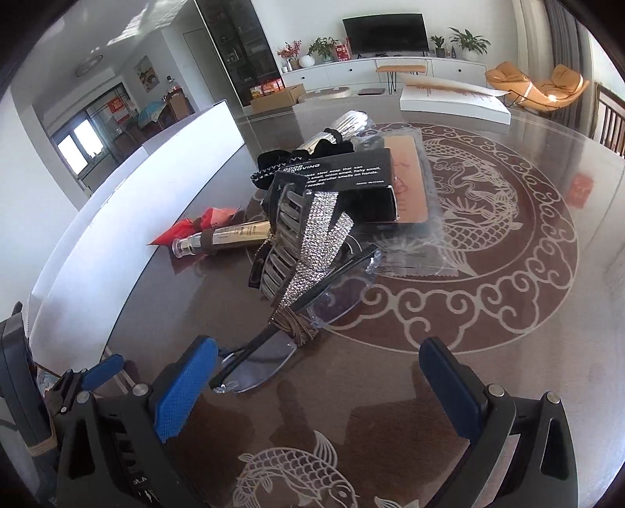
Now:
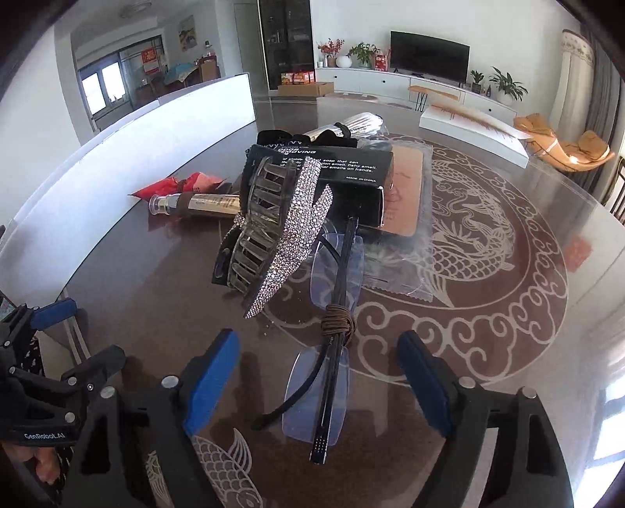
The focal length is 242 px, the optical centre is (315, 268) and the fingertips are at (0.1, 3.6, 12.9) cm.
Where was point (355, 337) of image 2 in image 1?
[400, 323]
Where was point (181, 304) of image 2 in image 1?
[228, 335]
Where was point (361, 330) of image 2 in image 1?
[403, 315]
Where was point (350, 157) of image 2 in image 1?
[353, 163]
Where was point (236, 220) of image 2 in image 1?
[267, 243]
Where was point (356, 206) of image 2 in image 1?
[371, 207]
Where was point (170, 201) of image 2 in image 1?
[193, 241]
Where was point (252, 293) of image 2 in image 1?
[298, 312]
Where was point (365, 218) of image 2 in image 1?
[382, 216]
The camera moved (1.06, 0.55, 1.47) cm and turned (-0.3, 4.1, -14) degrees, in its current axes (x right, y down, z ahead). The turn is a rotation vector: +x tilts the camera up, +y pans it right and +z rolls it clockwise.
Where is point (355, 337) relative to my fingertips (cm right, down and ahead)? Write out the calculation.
In image 1: (400, 323)
Lens distortion: too large to triangulate
Depth ≈ 12.7 cm
Right of the camera ≈ 2.2 cm
Down from the camera ≈ 3.8 cm
From the fingertips = (right, down, depth) - fingertips = (2.2, 3.8, 12.7) - (0.1, 3.6, 12.9) = (2.1, 0.2, -0.2) cm
Between the fingers? maybe
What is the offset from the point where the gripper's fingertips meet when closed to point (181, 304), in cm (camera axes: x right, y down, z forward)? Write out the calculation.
In image 1: (228, 335)
Lens distortion: too large to triangulate
Depth ≈ 14.5 cm
Right of the camera ≈ -9.1 cm
Down from the camera ≈ 2.5 cm
From the fingertips = (right, down, depth) - fingertips = (-9.1, 2.5, 14.5) - (0.1, 3.6, 12.9) = (-9.2, -1.1, 1.6) cm
Between the fingers? no
